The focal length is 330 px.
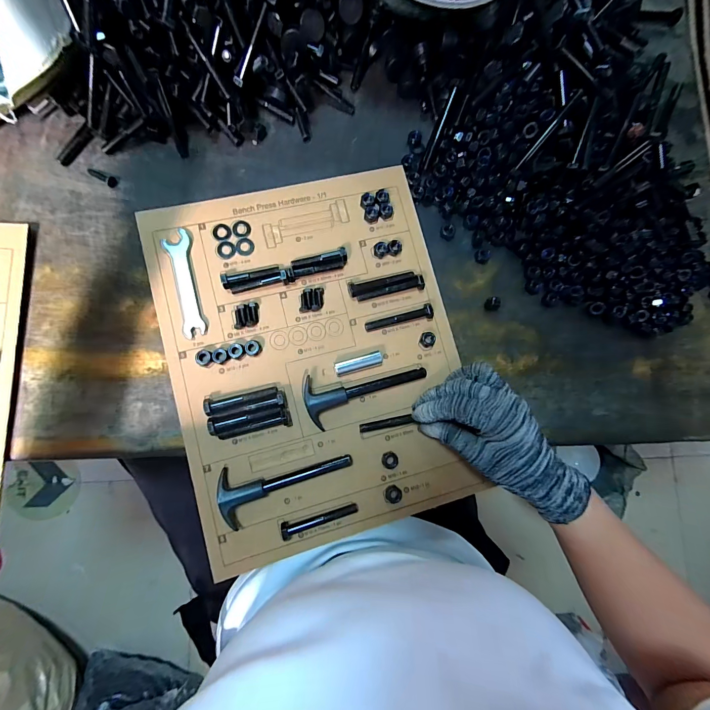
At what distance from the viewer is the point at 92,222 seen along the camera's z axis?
0.35 metres

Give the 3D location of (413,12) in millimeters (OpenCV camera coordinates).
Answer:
(62, -361, 343)

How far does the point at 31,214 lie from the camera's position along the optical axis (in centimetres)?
34.0

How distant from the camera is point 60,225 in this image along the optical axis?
1.122 ft

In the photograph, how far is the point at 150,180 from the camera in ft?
1.16

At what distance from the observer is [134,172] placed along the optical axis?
354 mm

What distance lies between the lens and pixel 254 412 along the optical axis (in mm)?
326

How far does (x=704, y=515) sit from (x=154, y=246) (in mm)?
1776

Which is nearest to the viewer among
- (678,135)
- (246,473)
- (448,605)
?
(448,605)

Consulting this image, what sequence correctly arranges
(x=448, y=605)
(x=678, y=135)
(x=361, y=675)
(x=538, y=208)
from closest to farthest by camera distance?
1. (x=361, y=675)
2. (x=448, y=605)
3. (x=538, y=208)
4. (x=678, y=135)

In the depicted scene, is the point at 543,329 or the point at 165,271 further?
the point at 543,329

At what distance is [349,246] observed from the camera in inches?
14.40

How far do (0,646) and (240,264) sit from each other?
3.770 feet

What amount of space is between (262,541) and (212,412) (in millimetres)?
136

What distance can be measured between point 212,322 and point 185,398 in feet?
0.27

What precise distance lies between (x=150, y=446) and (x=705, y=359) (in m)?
0.64

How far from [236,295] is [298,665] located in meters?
0.30

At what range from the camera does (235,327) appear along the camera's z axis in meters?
0.34

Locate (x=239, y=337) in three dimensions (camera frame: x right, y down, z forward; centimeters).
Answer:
(-12.2, -1.9, 34.3)

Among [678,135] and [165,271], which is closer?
[165,271]

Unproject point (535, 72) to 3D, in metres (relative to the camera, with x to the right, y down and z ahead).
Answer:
(0.187, -0.294, 0.338)

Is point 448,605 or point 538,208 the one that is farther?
point 538,208

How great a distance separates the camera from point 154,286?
0.34 meters
